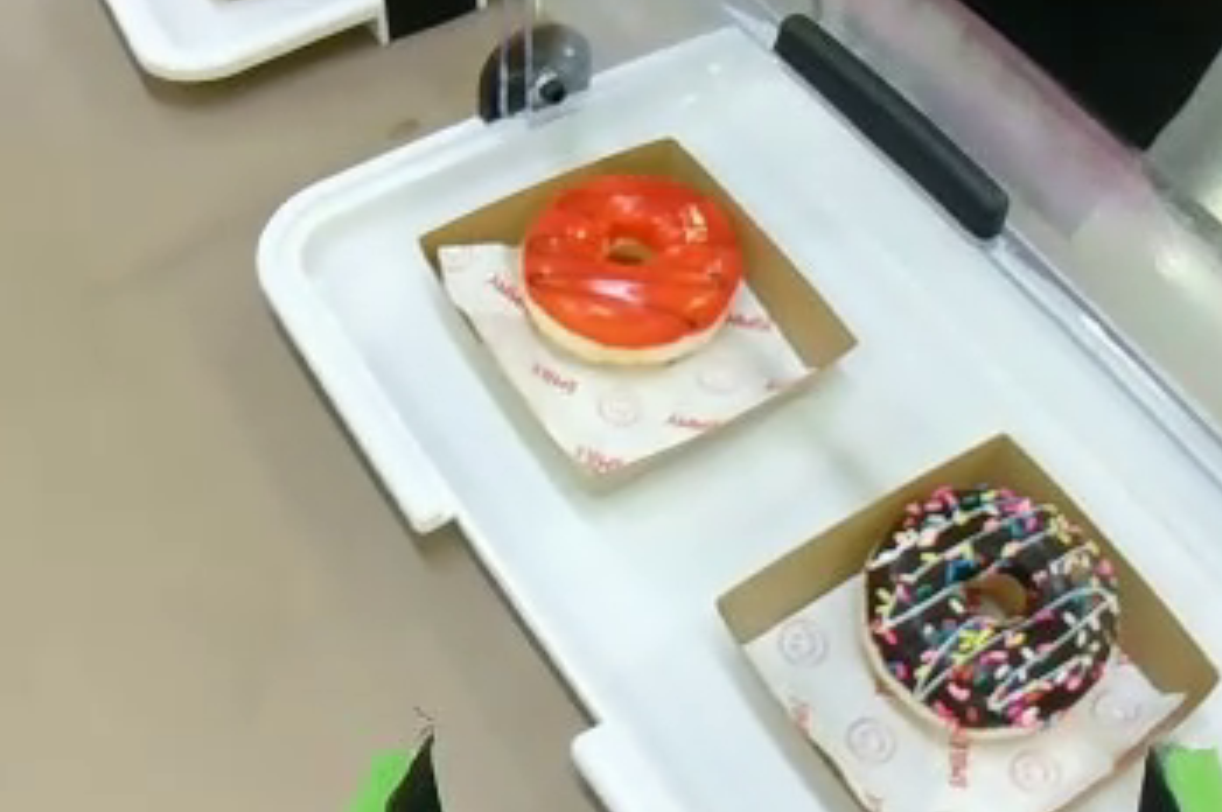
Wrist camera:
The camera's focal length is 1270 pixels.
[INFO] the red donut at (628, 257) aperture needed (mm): 90
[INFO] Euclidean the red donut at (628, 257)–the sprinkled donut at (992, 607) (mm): 211
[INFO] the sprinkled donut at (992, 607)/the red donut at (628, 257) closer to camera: sprinkled donut
